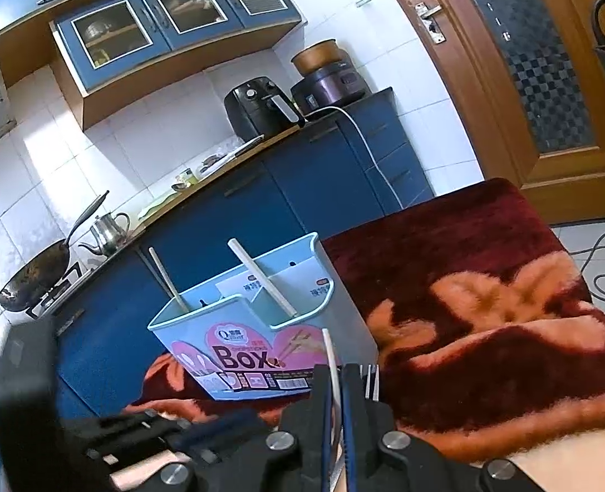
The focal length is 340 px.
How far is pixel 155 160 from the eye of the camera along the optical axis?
4.356 feet

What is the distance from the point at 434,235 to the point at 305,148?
0.841m

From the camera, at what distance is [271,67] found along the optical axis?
1.689 meters

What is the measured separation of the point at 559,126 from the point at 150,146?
162.0cm

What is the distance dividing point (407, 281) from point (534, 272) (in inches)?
5.13

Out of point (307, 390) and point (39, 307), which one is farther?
point (39, 307)

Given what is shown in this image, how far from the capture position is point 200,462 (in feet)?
0.493

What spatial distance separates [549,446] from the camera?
0.380 feet

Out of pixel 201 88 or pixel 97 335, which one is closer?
pixel 97 335

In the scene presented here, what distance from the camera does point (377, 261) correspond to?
408 mm

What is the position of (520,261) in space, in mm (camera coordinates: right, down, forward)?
(188, 9, 252)

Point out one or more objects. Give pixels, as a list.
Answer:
- white plastic utensil (328, 362)

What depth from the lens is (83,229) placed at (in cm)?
112.1

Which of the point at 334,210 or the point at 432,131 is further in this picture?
the point at 432,131

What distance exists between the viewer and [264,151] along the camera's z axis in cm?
103.9

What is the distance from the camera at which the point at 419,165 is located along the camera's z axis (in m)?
1.537

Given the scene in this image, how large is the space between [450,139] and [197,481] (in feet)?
5.137

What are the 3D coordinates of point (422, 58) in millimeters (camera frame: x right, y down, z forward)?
(478, -810, 1224)
